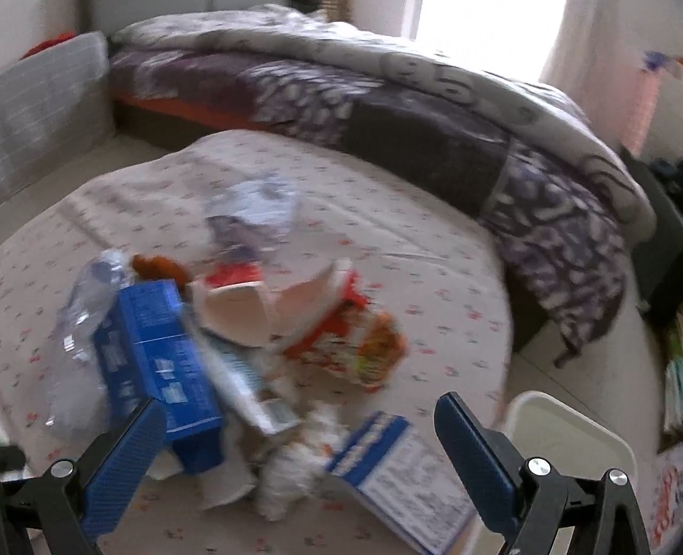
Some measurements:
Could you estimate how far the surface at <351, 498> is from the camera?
18.8 cm

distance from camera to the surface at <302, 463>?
17.7 cm

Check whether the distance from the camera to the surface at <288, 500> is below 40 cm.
yes

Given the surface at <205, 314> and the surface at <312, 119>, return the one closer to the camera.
the surface at <205, 314>

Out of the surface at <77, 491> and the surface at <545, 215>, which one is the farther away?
the surface at <545, 215>

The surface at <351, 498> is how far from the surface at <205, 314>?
16.0 cm

